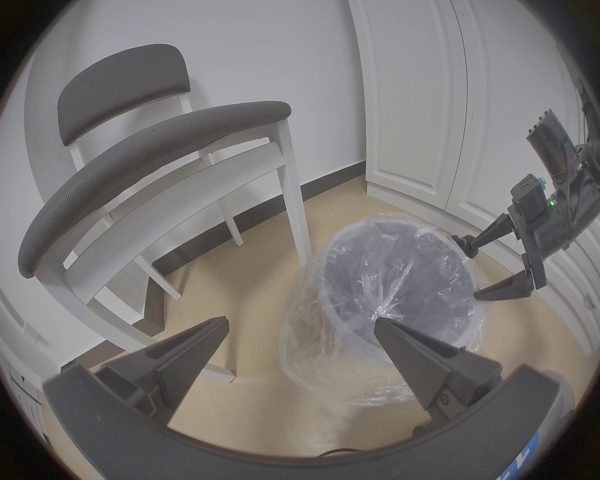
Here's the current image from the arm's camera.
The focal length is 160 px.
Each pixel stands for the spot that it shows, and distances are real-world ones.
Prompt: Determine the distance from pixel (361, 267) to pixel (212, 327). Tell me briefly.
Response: Somewhere around 27.6 cm.

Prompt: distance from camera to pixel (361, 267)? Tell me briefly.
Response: 29.4 cm.

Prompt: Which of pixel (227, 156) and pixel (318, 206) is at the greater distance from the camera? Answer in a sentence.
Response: Pixel (318, 206) is farther.

